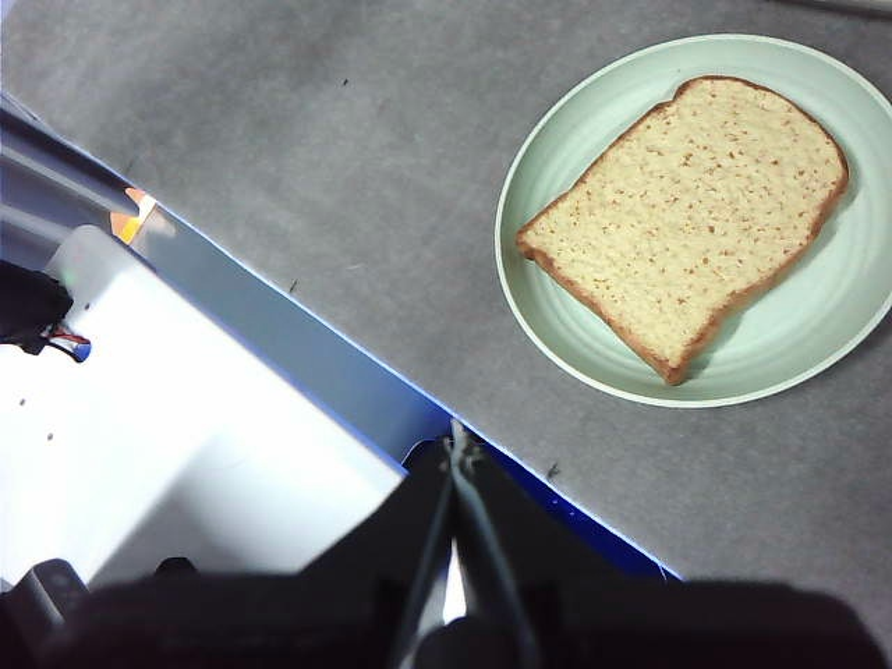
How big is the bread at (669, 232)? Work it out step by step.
Actual size ~ 14.2 cm
Opposite edges: (595, 311), (791, 104)
Size in the image = sqrt((791 - 595)**2 + (311 - 104)**2) = 285 px
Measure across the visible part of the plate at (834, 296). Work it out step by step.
Actual size ~ 19.8 cm
Opposite edges: (693, 38), (693, 406)
Size in the image = 406 - 38 = 368 px
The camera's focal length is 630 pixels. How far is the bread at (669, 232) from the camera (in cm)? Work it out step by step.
Distance from the camera = focal length * actual size / size in the image = 630 * 14.2 / 285 = 31.4 cm
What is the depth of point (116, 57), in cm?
58.1
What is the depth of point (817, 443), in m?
0.288
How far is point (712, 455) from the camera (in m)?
0.305
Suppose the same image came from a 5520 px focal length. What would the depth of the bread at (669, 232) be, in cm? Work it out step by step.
Distance from the camera = focal length * actual size / size in the image = 5520 * 14.2 / 285 = 275.0 cm
